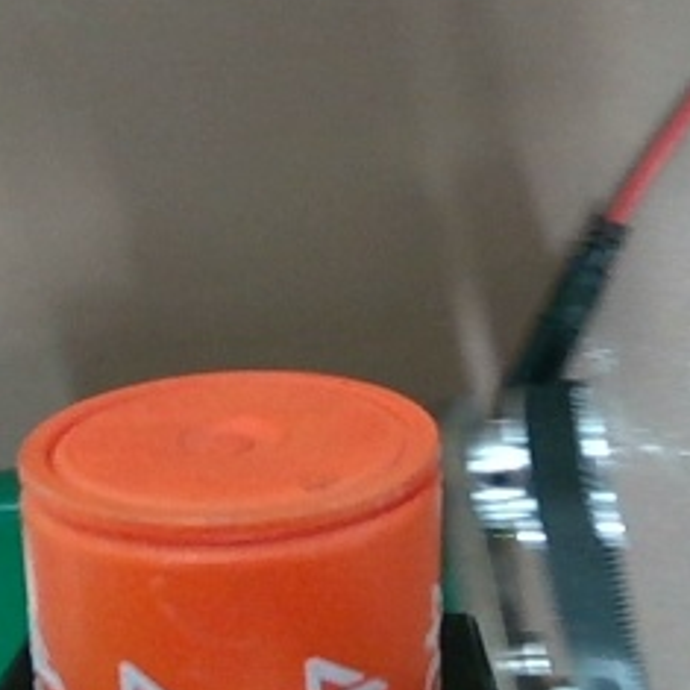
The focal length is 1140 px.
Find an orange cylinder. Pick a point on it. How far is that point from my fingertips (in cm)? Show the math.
Where the fingertips would meet: at (258, 678), depth ≈ 16.4 cm
Orange cylinder: at (233, 527), depth ≈ 10.8 cm
Forward = object depth − fingertip depth = 10.8 − 16.4 = -5.6 cm
Right of the fingertips ≈ 0.1 cm
Down from the fingertips ≈ -3.6 cm
Straight-line distance = √(forward² + right² + down²) = √((-5.6)² + 0.1² + (-3.6)²) = 6.7 cm
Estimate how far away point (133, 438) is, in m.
0.127
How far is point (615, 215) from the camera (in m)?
0.236
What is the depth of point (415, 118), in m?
0.243
